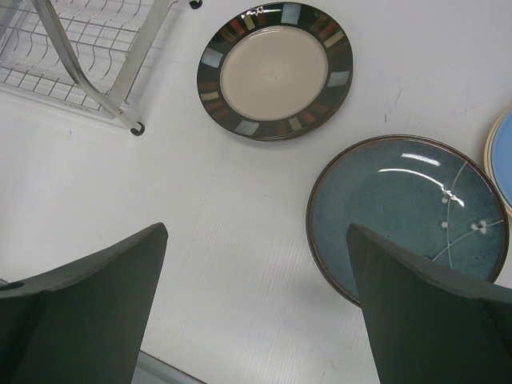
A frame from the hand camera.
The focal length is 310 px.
[request] To put the round dark-rimmed cream plate at (274, 72) where the teal glazed plate at (411, 188) is, should it go right or left in the photo?
[reply] right
[request] Which side of the image would the light blue plate at (500, 135) move toward on its way to the teal glazed plate at (411, 188), the left or the right?
[reply] left
[request] If the light blue plate at (500, 135) were slid to the round dark-rimmed cream plate at (274, 72), which way would it move in the image, down or up?
[reply] up
[request] In the image, should the round dark-rimmed cream plate at (274, 72) move up or down to reach the teal glazed plate at (411, 188)?
[reply] down
[request] Picture the gripper moving 9 cm forward the way it points: would its fingertips end up short of the light blue plate at (500, 135)?
[reply] Yes
